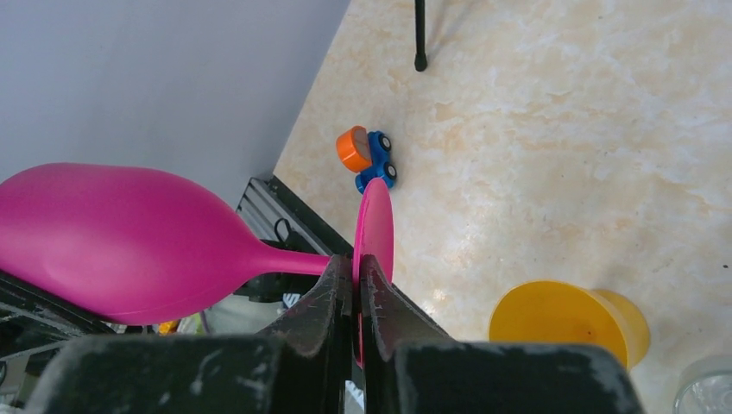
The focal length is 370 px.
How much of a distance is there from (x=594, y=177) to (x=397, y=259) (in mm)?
263

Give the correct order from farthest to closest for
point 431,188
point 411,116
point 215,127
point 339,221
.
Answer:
point 215,127
point 339,221
point 411,116
point 431,188

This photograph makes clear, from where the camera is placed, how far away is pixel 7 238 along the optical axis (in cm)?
14.7

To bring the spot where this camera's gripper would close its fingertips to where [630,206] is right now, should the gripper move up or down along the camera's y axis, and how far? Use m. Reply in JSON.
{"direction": "up", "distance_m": 0.023}

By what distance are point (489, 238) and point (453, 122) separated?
0.546 ft

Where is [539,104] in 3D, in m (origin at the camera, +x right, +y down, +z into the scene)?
(0.202, -0.122, 0.432)

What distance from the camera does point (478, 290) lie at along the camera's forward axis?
44.2 cm

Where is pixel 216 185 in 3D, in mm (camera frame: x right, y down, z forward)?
(-314, -50, 779)

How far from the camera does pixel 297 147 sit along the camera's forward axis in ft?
2.421

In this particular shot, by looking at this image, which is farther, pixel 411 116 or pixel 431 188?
pixel 411 116

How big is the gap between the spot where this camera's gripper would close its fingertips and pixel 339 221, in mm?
475

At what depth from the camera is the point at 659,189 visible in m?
0.344

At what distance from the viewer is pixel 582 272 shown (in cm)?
37.4

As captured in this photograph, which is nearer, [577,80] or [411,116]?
[577,80]

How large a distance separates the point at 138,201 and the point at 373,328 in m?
0.126

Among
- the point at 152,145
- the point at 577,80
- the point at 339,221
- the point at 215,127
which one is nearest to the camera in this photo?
the point at 577,80

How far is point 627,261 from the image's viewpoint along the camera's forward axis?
0.350 metres

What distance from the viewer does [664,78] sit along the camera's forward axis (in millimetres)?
356

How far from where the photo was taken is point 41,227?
0.481 feet

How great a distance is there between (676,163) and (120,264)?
0.433m

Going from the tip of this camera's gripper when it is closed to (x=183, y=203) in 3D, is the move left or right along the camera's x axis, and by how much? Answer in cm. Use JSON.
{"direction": "left", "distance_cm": 7.5}

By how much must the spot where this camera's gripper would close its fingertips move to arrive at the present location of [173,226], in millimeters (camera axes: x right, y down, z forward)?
(-75, -14, 4)

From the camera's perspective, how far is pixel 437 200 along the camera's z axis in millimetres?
502

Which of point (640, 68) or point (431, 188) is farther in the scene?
point (431, 188)

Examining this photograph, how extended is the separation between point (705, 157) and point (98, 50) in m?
0.768

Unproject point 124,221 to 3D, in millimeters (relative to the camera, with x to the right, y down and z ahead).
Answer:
(-98, 5, 149)

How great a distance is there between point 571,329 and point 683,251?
175 mm
